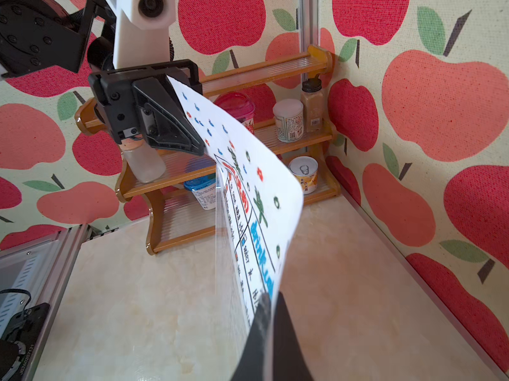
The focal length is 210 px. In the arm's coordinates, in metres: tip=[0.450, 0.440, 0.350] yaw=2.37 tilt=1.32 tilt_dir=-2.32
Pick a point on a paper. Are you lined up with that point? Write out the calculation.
Paper: pixel (264, 195)
Spot straight below the gripper: (270, 305)
Offset right in the picture ≈ 0.000 m
Offset up in the picture ≈ 0.036 m
Picture right, in the arm's axes = (cos(yaw), sin(yaw)) = (cos(2.37), sin(2.37)) = (-0.717, 0.697)
Picture up, in the arm's axes = (-sin(yaw), cos(yaw)) = (-0.697, -0.717)
Move = offset right × picture right + offset up × picture up = 0.000 × (-0.717, 0.697) + 0.036 × (-0.697, -0.717) = (-0.025, -0.026) m
Goal = tip + move = (0.450, 0.440) + (-0.025, -0.026) = (0.425, 0.414) m
Length of the move = √((-0.025)² + (-0.026)²) = 0.036 m
Lined up (within 0.02 m)? 0.036 ≥ 0.02, so no
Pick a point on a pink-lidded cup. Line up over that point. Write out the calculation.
Pink-lidded cup: pixel (240, 105)
Spot straight below the gripper: (270, 305)
Offset right in the picture ≈ -0.067 m
Offset up in the picture ≈ 0.379 m
Picture right, in the arm's axes = (cos(yaw), sin(yaw)) = (cos(2.37), sin(2.37)) = (-0.717, 0.697)
Picture up, in the arm's axes = (-sin(yaw), cos(yaw)) = (-0.697, -0.717)
Move = offset right × picture right + offset up × picture up = -0.067 × (-0.717, 0.697) + 0.379 × (-0.697, -0.717) = (-0.216, -0.318) m
Goal = tip + move = (0.450, 0.440) + (-0.216, -0.318) = (0.234, 0.122) m
Length of the move = √((-0.216)² + (-0.318)²) = 0.384 m
Lined up to begin with (within 0.02 m)? 0.384 ≥ 0.02, so no
